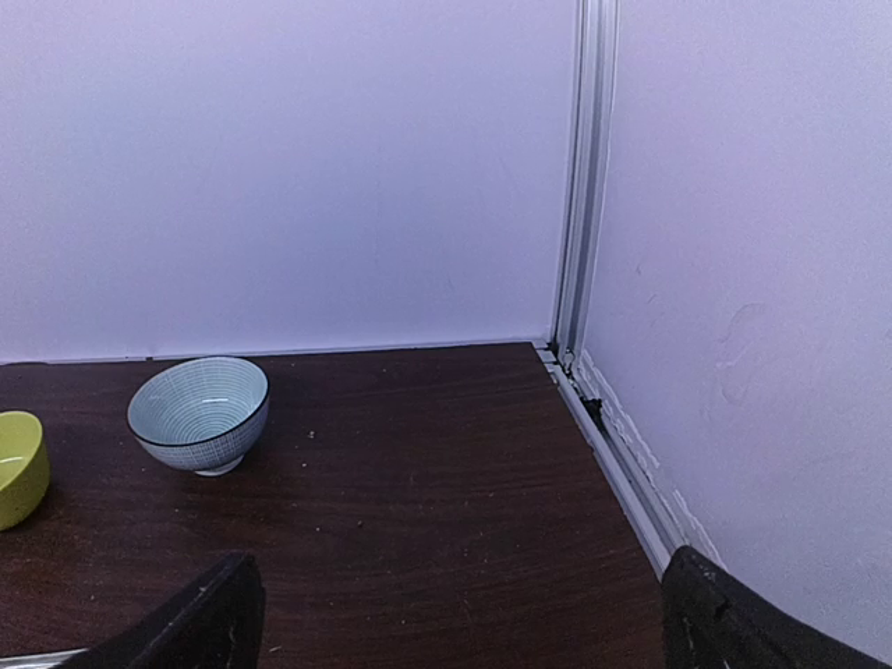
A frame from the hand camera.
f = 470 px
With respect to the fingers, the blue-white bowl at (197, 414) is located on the left.
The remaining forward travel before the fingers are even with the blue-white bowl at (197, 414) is 0.218 m.
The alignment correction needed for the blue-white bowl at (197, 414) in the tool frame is 0.206 m left and 0.108 m down.
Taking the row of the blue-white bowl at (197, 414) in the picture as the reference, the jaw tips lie below it.
